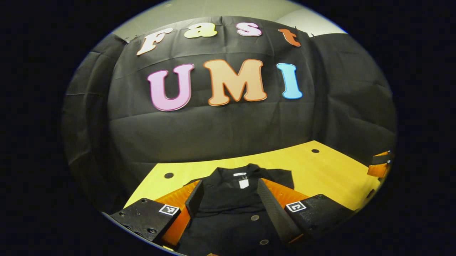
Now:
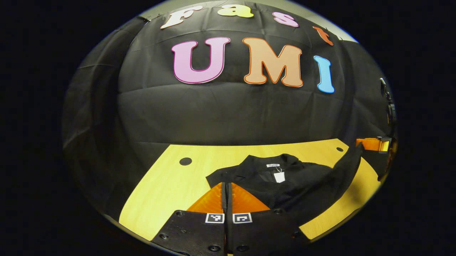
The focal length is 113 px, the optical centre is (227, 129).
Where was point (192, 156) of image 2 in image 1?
[174, 171]
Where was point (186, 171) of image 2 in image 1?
[169, 183]
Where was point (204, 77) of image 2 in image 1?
[176, 105]
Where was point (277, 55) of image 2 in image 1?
[237, 73]
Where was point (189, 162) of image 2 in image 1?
[171, 176]
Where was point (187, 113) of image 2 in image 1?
[167, 136]
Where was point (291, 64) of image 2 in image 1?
[252, 79]
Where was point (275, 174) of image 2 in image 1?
[240, 181]
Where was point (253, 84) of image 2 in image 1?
[217, 105]
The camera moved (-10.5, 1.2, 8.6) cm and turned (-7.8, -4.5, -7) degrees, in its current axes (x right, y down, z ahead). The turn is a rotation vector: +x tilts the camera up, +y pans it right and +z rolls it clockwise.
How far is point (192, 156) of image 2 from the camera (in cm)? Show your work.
In image 1: (174, 171)
Lens distortion: too large to triangulate
Depth ≈ 46.5 cm
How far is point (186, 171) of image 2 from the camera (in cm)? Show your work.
In image 1: (169, 183)
Lens distortion: too large to triangulate
Depth ≈ 36.5 cm
